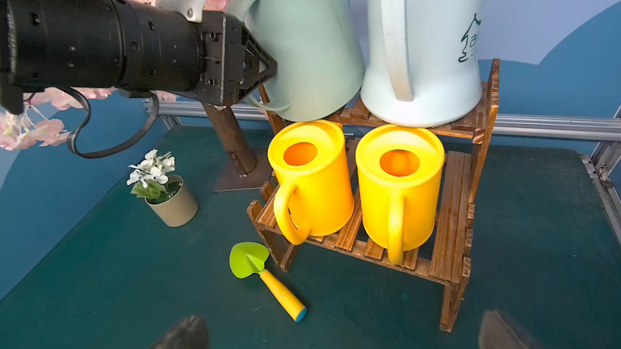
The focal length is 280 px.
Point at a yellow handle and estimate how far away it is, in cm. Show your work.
Position in the image: (292, 304)
Edges: (261, 271), (303, 317)
Apparent size = √((303 - 261)² + (317 - 271)²) = 62 px
True size ≈ 10.6 cm
Depth = focal length · true size / apparent size = 280 · 10.6 / 62 = 47.9 cm
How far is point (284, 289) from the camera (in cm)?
48.6
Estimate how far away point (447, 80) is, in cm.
29.4
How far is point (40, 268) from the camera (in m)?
0.63
